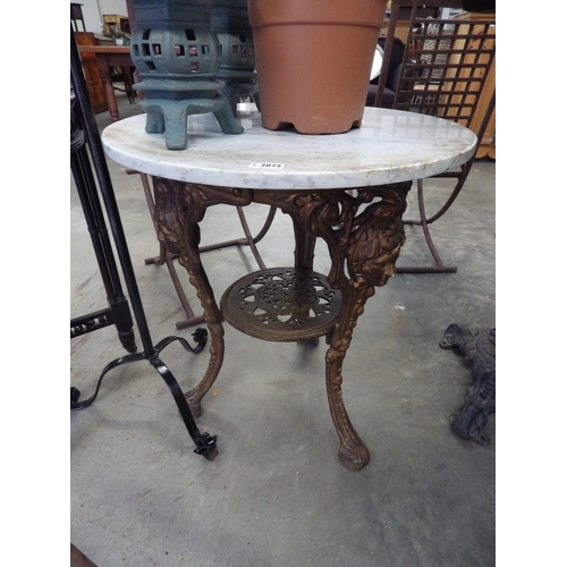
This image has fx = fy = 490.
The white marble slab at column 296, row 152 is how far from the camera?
0.792 metres
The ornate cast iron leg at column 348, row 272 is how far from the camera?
0.888 metres
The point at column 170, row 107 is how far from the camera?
0.809 metres
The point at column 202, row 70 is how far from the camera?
0.836 metres
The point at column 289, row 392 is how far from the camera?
1.298 metres
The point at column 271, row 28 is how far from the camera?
0.831 metres
